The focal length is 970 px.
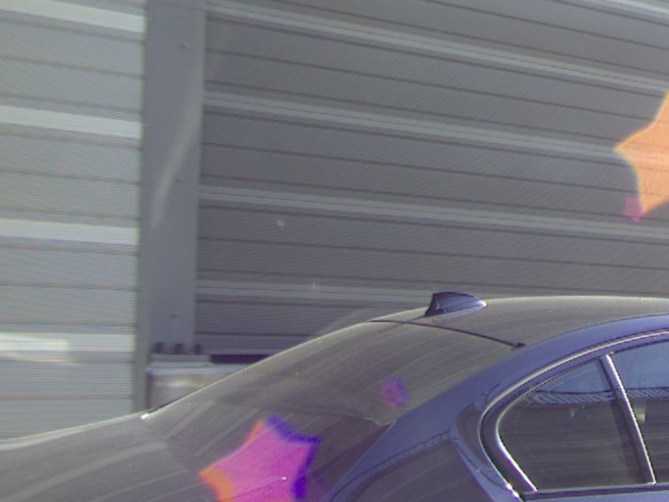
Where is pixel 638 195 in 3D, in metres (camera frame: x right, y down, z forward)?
(2.11, -0.38, 6.49)

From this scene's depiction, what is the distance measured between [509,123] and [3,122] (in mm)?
2919

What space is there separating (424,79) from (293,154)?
0.96 m

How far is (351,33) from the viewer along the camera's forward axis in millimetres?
5827

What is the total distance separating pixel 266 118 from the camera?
564 cm

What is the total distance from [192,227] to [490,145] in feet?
6.26

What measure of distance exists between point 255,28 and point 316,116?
0.57 meters

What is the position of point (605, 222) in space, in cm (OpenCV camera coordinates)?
(183, -19, 638)

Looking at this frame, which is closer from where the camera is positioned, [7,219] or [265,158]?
[7,219]

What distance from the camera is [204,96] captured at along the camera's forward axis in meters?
5.53

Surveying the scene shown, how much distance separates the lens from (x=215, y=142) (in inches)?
220

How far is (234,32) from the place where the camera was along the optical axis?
5610 mm

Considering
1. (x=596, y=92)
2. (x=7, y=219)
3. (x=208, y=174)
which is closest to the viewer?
(x=7, y=219)

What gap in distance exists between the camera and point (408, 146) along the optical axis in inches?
232

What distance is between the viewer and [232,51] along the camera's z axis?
558 cm

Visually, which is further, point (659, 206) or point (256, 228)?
point (659, 206)

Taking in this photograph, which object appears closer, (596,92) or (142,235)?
(142,235)

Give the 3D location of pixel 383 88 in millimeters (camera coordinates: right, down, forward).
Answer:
(306, -924, 5827)

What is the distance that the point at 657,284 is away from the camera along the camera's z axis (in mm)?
6506

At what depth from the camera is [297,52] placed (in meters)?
5.74

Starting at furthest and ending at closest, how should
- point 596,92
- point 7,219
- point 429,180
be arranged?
point 596,92 → point 429,180 → point 7,219

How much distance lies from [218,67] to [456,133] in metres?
1.47

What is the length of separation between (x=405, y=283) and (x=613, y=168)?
1715 mm
